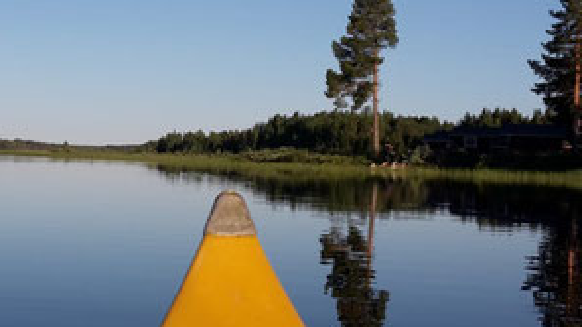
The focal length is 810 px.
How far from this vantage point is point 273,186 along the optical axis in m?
45.7

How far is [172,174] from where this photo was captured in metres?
63.9

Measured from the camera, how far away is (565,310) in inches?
481

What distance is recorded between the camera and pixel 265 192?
3914cm

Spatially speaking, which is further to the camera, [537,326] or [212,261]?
[537,326]

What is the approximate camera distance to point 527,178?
63107 mm

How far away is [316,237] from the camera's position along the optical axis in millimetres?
19988

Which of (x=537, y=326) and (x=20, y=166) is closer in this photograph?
(x=537, y=326)

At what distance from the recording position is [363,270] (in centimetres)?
1496

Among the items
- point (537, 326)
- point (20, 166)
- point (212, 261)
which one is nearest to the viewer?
point (212, 261)

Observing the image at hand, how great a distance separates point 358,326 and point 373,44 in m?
64.7

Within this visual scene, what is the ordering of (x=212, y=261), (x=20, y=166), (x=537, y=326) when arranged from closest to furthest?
(x=212, y=261) → (x=537, y=326) → (x=20, y=166)

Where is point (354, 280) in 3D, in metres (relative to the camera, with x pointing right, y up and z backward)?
(1.01, -1.96, -13.72)

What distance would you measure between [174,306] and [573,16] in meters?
70.5

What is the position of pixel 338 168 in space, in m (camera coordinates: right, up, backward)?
(4.23, -0.47, -76.68)

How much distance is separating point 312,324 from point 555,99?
65118mm

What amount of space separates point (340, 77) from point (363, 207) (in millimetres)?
42911

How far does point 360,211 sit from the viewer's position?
93.6ft

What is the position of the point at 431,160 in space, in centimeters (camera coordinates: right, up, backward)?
(1278, 27, -7760)

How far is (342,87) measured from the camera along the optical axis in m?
72.7

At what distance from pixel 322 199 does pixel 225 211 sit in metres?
30.0

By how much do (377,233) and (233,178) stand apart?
115ft
